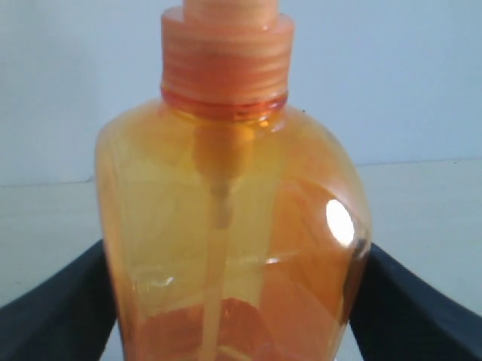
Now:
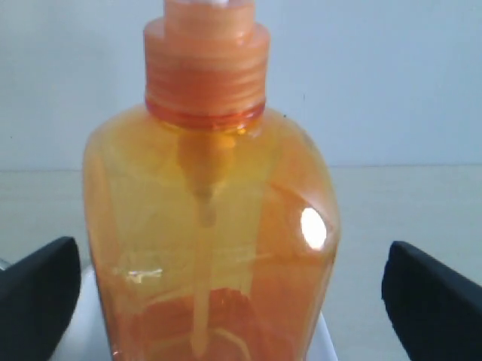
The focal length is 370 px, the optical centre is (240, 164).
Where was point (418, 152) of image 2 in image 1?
[386, 150]
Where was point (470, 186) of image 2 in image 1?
[437, 182]
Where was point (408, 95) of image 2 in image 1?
[373, 95]
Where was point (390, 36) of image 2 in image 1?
[352, 37]
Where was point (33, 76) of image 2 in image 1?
out of view
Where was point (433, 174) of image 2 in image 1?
[402, 171]
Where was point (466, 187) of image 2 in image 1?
[434, 183]
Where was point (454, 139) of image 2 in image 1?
[420, 136]
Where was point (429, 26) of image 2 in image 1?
[389, 26]
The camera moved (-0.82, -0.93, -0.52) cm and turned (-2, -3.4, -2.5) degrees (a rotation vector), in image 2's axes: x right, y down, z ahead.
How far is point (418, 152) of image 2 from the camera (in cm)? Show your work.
In image 1: (386, 150)
Lens distortion: small
With the camera's turn undone = (386, 150) rotated by (2, 3.4, 2.5) degrees = (413, 144)
Shift in y = 144 - 152 = -8 px, too small to triangulate
Estimated depth ~ 47.2 cm
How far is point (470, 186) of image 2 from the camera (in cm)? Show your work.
In image 1: (437, 182)
Lens distortion: small
With the camera's turn undone = (437, 182) rotated by (2, 3.4, 2.5) degrees = (465, 179)
Shift in y = 179 - 186 = -7 px, too small to triangulate
Estimated depth ~ 44.5 cm
